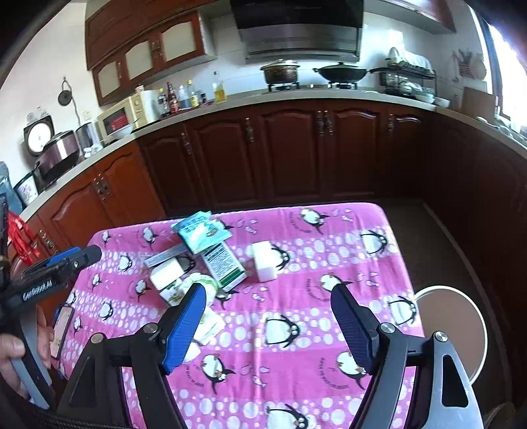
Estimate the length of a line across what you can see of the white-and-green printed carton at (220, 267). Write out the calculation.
Actual size ≈ 5.4 cm
Opposite edges: (211, 274), (236, 257)
Size in the image = √((236 - 211)² + (274 - 257)²) = 30 px
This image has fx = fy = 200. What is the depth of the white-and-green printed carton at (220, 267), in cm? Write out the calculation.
Distance = focal length × actual size / size in the image = 200 × 5.4 / 30 = 36.0 cm
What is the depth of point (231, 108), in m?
0.963
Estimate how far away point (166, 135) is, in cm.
105.9
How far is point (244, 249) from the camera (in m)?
0.400
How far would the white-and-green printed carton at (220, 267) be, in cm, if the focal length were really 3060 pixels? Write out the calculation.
Distance = focal length × actual size / size in the image = 3060 × 5.4 / 30 = 550.8 cm
